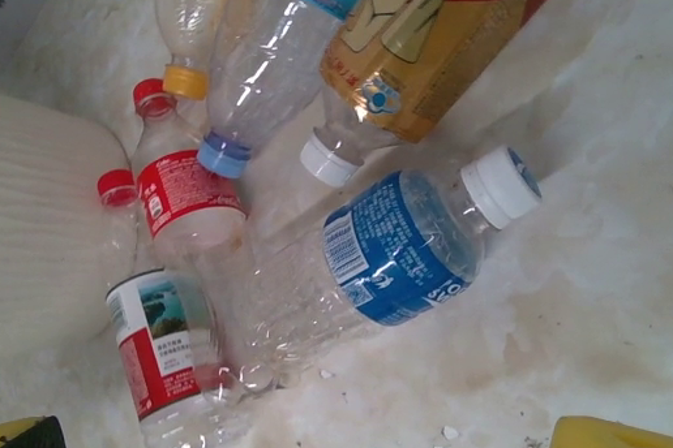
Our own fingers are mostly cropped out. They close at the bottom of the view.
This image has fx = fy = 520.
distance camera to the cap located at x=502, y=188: 20.4 cm
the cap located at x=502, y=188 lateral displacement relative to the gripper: right 7.9 cm
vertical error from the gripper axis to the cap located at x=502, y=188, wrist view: up 0.6 cm
